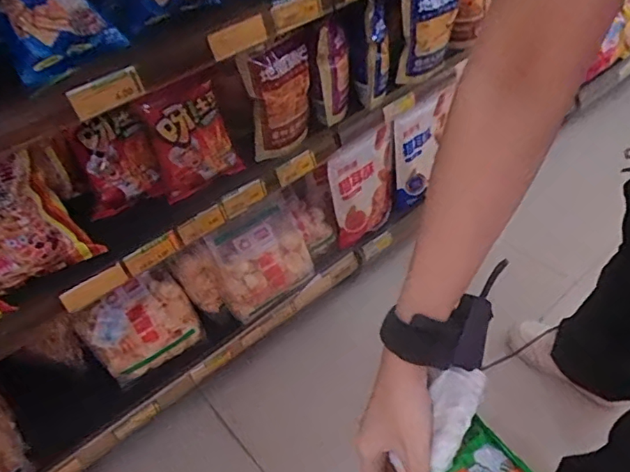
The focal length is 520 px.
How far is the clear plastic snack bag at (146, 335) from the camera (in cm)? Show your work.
Endpoints: (93, 354), (187, 297)
True span ≈ 20.6 cm
Span in pixels = √((187 - 93)² + (354 - 297)²) = 110 px
Depth = focal length · true span / span in pixels = 520 · 20.6 / 110 = 97.4 cm
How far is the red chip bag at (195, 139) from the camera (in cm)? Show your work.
Endpoints: (168, 86), (207, 183)
True span ≈ 16.6 cm
Span in pixels = √((207 - 168)² + (183 - 86)²) = 105 px
Depth = focal length · true span / span in pixels = 520 · 16.6 / 105 = 82.2 cm
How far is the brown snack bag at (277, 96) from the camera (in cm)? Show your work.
Endpoints: (264, 44), (286, 153)
True span ≈ 18.6 cm
Span in pixels = √((286 - 264)² + (153 - 44)²) = 111 px
Depth = focal length · true span / span in pixels = 520 · 18.6 / 111 = 87.1 cm
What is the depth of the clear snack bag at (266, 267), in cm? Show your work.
Endpoints: (219, 284), (301, 234)
True span ≈ 18.7 cm
Span in pixels = √((301 - 219)² + (284 - 234)²) = 96 px
Depth = focal length · true span / span in pixels = 520 · 18.7 / 96 = 101.3 cm
